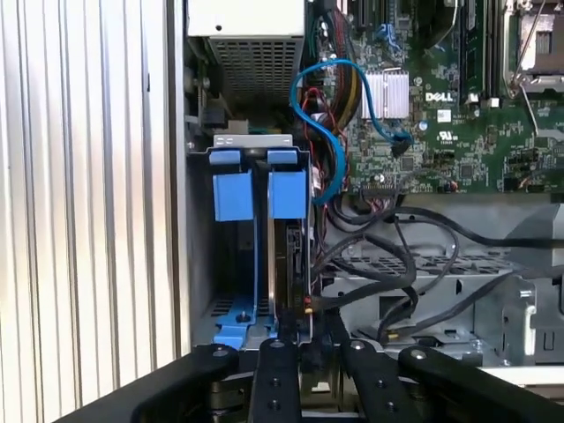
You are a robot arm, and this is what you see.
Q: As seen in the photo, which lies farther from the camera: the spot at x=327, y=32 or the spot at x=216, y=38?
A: the spot at x=327, y=32
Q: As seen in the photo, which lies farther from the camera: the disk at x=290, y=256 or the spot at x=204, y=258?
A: the spot at x=204, y=258
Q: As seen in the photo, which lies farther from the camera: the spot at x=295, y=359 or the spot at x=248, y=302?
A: the spot at x=248, y=302
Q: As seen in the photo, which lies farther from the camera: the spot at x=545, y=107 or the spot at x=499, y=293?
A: the spot at x=545, y=107
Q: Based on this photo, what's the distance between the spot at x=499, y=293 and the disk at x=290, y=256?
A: roughly 5.7 inches
